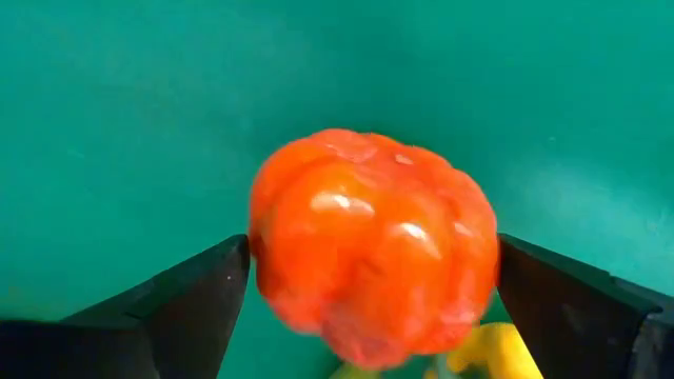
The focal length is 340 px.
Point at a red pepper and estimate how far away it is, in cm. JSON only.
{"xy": [374, 258], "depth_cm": 8.6}
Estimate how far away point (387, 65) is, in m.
0.141
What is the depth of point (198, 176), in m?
0.165
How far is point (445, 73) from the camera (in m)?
0.139
